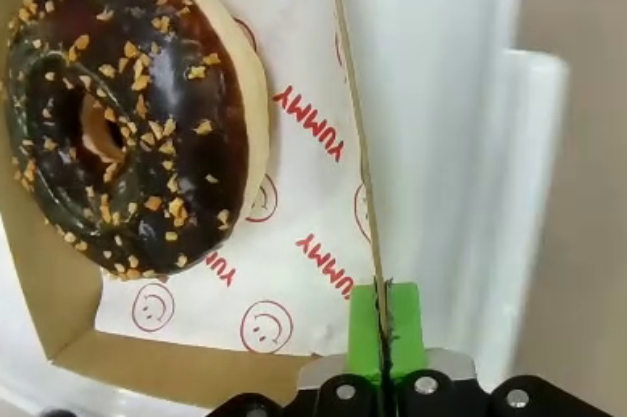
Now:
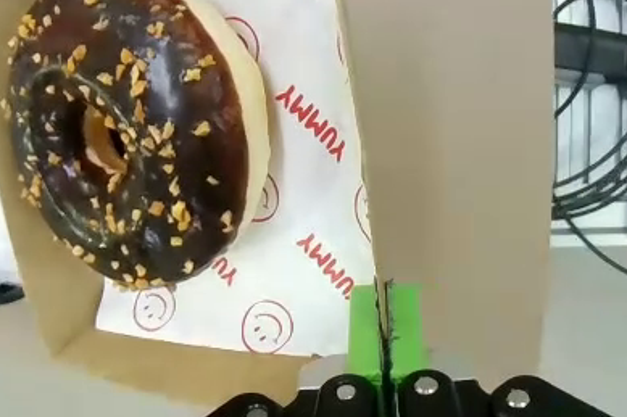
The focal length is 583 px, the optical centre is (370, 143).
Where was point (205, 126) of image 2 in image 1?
moved
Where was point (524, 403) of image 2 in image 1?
on the gripper
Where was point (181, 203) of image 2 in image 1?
moved
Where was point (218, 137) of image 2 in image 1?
moved
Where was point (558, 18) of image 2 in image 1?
out of view
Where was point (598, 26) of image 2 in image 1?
out of view
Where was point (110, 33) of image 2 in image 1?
moved
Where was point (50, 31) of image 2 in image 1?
moved
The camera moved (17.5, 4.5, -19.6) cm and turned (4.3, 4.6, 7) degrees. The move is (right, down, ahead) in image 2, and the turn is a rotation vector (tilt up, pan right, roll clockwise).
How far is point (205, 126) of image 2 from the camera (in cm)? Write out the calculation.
Same point in image 1: it moved, so can't triangulate
Estimated depth: about 14.9 cm
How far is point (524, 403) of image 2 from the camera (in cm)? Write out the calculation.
Same point in image 1: it moves with the camera, so can't triangulate
Estimated depth: about 9.6 cm
